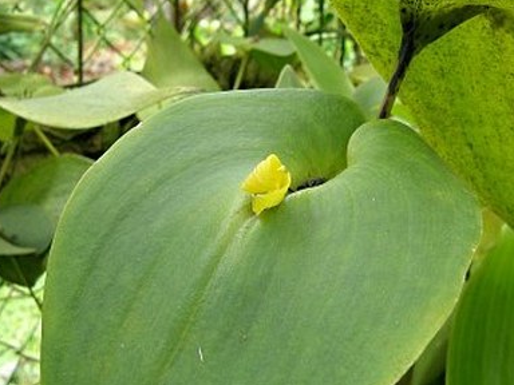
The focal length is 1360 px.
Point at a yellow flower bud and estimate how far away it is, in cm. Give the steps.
Location: (268, 183)
Edges: (257, 213), (276, 155)
Size in the image = √((276 - 257)² + (213 - 155)²) = 61 px
Real size ≈ 2.1 cm
Depth = focal length × real size / size in the image = 1360 × 2.1 / 61 = 46.8 cm
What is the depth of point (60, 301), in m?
0.456
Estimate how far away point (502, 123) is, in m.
0.518
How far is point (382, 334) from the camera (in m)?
0.432
